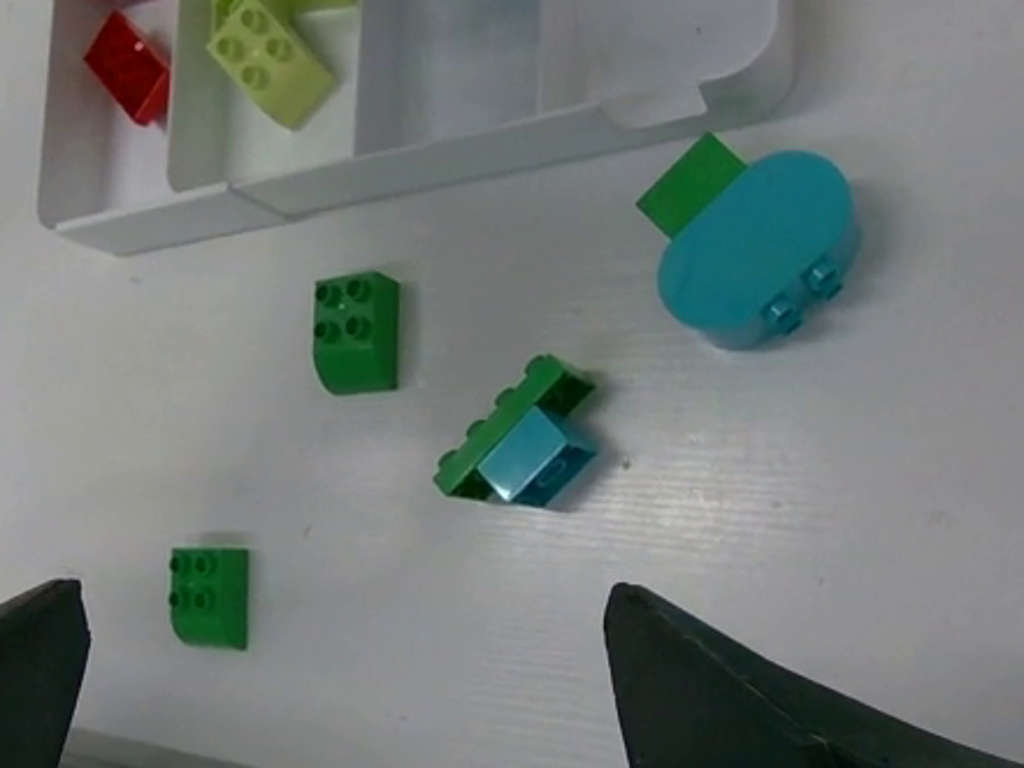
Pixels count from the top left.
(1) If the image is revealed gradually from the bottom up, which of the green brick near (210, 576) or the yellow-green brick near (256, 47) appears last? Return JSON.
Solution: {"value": "the yellow-green brick"}
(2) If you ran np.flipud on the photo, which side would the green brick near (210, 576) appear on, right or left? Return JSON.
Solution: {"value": "left"}
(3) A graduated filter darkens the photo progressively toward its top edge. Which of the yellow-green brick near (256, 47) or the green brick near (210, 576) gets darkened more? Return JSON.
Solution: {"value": "the yellow-green brick"}
